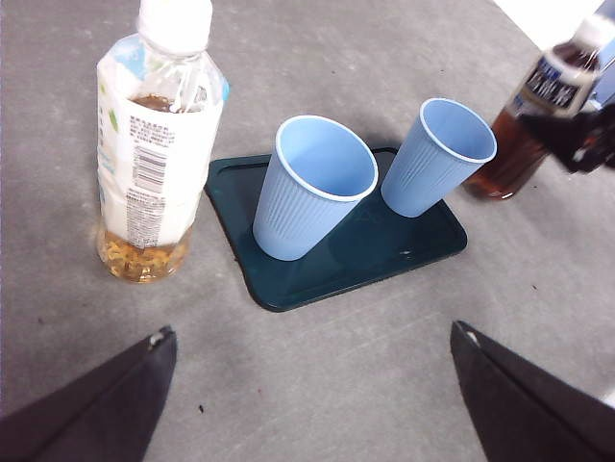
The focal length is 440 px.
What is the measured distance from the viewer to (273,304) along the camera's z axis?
1.158ft

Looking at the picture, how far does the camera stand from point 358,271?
41.0 centimetres

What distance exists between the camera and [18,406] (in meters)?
0.261

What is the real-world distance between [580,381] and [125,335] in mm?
432

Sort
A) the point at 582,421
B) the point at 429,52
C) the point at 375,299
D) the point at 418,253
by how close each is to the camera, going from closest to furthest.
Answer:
the point at 582,421
the point at 375,299
the point at 418,253
the point at 429,52

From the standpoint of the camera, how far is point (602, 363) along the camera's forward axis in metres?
0.470

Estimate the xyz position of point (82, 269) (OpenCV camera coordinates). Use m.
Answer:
(-0.170, 0.027, 0.321)

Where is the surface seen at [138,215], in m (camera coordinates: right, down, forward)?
(-0.105, -0.010, 0.260)

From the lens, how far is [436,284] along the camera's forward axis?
0.445 metres

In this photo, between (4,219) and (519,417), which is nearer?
(519,417)

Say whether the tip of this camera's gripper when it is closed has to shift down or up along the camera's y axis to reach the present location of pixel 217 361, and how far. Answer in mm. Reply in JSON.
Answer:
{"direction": "down", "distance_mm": 65}

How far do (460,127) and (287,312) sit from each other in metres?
0.257

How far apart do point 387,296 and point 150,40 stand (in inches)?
11.71

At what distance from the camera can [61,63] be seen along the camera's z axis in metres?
0.423

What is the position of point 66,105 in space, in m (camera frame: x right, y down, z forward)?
(-0.225, -0.115, 0.398)

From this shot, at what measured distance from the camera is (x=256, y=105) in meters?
0.496

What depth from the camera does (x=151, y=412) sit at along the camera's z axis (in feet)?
0.351

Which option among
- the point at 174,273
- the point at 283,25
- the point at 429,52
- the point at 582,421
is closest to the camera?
the point at 582,421

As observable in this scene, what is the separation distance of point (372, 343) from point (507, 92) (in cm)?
57.9

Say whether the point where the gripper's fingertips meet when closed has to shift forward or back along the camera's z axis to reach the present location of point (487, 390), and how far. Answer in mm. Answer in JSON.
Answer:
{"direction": "back", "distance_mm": 24}

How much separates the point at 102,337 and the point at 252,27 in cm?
44.7

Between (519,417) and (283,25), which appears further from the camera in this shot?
(283,25)

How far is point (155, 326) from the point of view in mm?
317

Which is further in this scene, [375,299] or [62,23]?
[62,23]

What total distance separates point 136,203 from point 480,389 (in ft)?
0.695

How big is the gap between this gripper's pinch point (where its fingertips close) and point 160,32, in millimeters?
151

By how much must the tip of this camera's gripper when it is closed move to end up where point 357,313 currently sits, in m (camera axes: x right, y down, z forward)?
(0.038, 0.043, 0.266)
